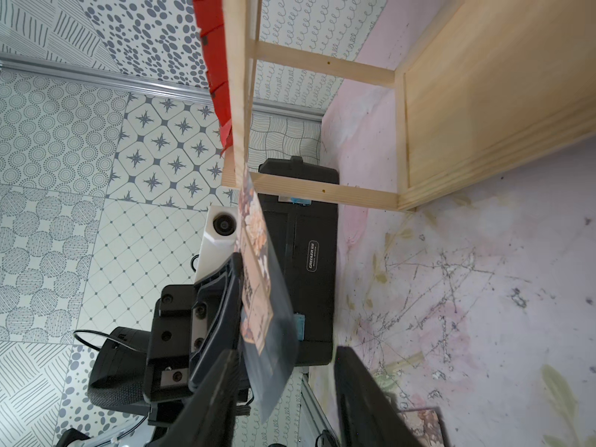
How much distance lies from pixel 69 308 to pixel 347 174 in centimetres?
74.2

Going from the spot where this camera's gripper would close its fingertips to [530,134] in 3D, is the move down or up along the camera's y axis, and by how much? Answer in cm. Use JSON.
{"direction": "up", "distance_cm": 10.3}

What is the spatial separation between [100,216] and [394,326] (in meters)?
0.733

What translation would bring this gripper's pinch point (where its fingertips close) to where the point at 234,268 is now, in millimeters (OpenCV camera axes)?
(-30, -26, 37)

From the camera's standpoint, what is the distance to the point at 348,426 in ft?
0.283

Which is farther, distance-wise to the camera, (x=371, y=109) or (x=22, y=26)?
(x=22, y=26)

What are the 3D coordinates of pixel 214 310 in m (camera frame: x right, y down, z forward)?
(-0.059, 0.057, 0.173)

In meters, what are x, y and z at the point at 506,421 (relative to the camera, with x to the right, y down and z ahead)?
(0.150, 0.133, 0.192)

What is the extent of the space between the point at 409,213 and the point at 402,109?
11.9 cm

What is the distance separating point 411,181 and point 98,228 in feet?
2.441

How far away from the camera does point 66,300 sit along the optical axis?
0.598 m

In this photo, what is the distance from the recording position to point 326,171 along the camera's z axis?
0.567 meters

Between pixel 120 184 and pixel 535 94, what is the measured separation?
80.9 cm

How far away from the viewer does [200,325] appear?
170 mm

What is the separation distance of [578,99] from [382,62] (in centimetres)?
34.0

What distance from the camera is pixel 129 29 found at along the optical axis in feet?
1.784

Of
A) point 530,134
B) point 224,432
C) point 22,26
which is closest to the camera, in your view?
point 224,432

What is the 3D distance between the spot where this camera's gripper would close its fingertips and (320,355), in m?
0.459

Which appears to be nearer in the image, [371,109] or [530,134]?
[530,134]

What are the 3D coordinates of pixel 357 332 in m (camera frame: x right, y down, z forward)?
(0.096, 0.167, 0.423)

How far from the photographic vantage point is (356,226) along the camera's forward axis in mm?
466

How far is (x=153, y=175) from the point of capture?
0.683m

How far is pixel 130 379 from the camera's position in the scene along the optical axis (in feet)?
0.683

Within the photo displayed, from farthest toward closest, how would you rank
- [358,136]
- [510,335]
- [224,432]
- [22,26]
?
[22,26] → [358,136] → [510,335] → [224,432]

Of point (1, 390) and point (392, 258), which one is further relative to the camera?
point (1, 390)

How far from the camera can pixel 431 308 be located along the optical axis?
273mm

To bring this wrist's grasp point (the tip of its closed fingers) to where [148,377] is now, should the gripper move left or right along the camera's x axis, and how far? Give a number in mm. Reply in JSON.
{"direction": "left", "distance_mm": 93}
